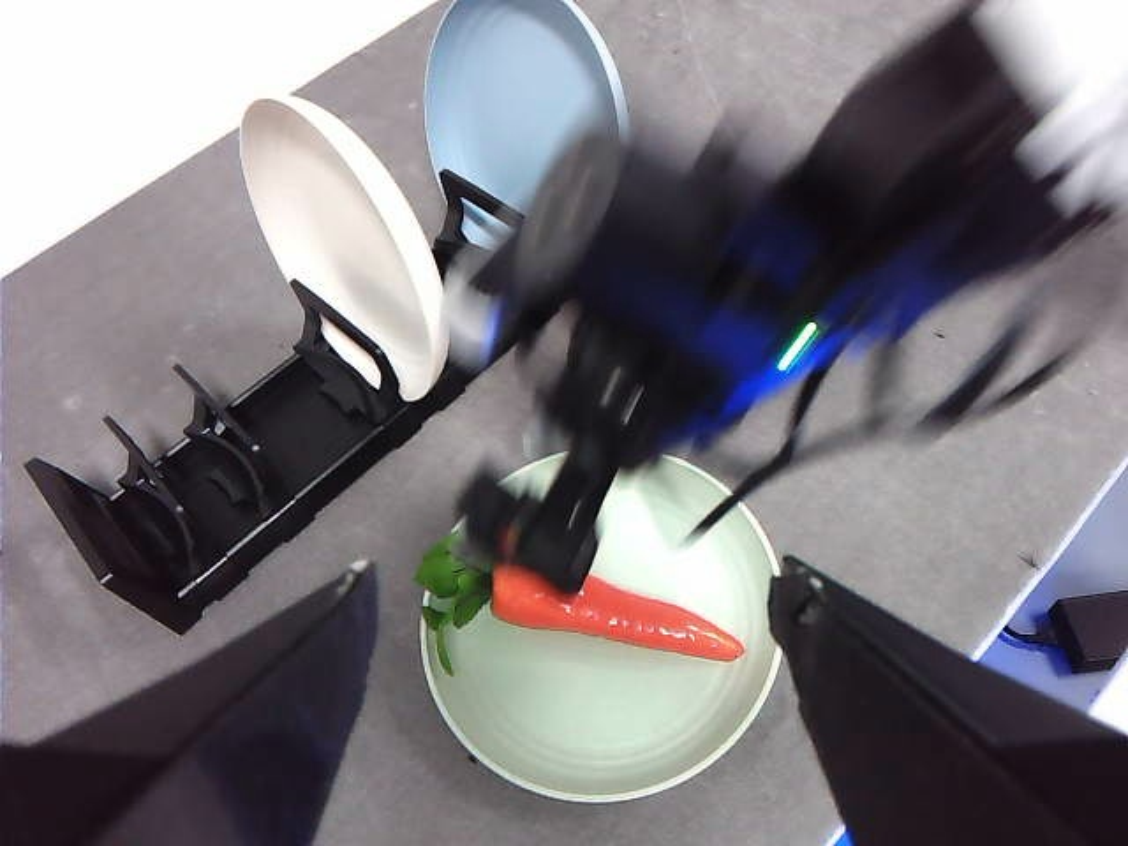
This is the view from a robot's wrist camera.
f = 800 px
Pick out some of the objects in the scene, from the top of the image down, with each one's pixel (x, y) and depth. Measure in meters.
1. light blue plate: [510, 83], 0.573 m
2. white plate: [333, 221], 0.524 m
3. black dish rack: [180, 527], 0.516 m
4. orange toy carrot: [517, 594], 0.433 m
5. white plate: [566, 716], 0.433 m

